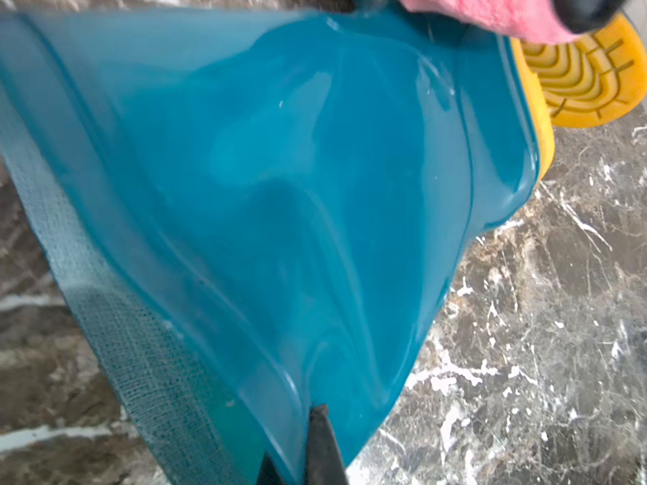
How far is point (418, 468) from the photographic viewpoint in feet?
0.631

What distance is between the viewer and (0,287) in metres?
0.116

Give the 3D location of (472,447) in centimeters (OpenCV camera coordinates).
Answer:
(8.5, 11.1, 21.5)

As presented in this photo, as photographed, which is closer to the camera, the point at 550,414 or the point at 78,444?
the point at 78,444

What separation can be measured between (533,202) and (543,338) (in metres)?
0.109

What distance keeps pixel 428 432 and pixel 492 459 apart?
2.08 inches

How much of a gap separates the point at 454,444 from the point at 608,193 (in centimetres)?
34.6

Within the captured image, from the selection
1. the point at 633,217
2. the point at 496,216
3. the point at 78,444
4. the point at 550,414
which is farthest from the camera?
the point at 633,217

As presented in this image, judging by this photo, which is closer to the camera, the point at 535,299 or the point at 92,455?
the point at 92,455

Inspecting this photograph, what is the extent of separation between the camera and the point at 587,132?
0.423m

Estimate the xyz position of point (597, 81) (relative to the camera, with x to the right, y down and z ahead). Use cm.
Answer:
(21.5, -12.0, 29.7)

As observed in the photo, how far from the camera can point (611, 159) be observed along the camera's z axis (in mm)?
437

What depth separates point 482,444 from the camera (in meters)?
0.221

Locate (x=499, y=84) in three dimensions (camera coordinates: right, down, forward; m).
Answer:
(0.104, -0.089, 0.220)

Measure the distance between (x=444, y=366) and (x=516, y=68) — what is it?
0.173 metres

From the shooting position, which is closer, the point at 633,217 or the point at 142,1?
the point at 142,1

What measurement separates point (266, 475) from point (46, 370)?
97 mm

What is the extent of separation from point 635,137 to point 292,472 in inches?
24.32

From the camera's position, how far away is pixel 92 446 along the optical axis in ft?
0.395

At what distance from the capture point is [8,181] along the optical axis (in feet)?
0.407

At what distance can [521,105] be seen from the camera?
0.222m

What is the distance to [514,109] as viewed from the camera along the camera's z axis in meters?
0.221

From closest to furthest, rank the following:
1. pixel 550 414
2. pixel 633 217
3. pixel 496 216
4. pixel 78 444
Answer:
pixel 78 444, pixel 496 216, pixel 550 414, pixel 633 217
